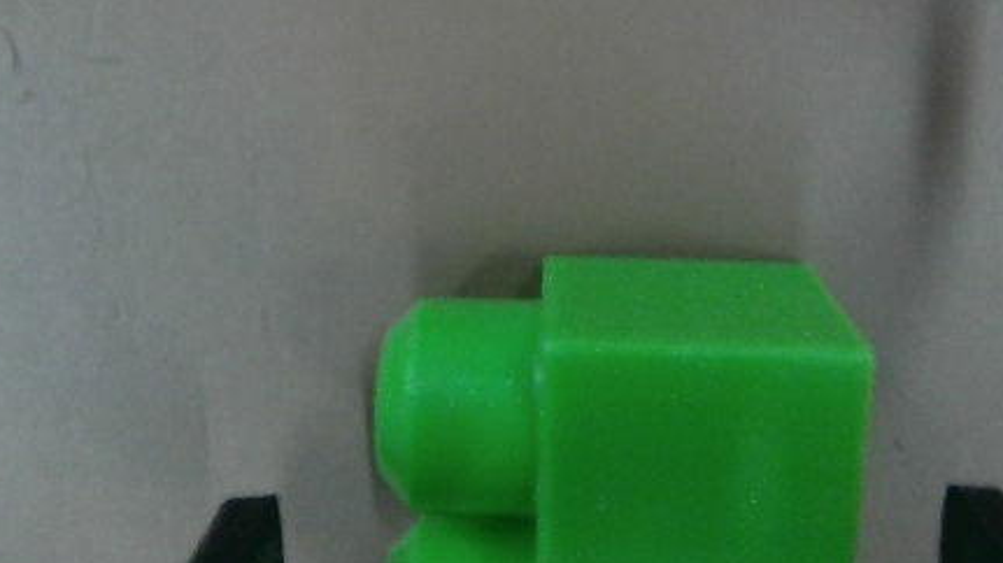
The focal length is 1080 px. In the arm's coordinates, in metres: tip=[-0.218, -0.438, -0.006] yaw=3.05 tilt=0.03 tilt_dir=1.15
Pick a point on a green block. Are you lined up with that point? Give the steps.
Green block: pixel (627, 452)
Going straight down, the gripper lands at: (605, 517)
Gap right in the picture ≈ 0.001 m
Gap up in the picture ≈ 0.026 m
Picture right, in the arm's axes = (cos(yaw), sin(yaw)) = (cos(3.05), sin(3.05)) = (-0.996, 0.091)
Picture up, in the arm's axes = (-sin(yaw), cos(yaw)) = (-0.091, -0.996)
Move = gap right × picture right + gap up × picture up = 0.001 × (-0.996, 0.091) + 0.026 × (-0.091, -0.996) = (-0.003, -0.026) m
New position = tip + move = (-0.218, -0.438) + (-0.003, -0.026) = (-0.221, -0.464) m
Length of the move = √((-0.003)² + (-0.026)²) = 0.026 m
Lined up (within 0.02 m)? 0.026 ≥ 0.02, so no
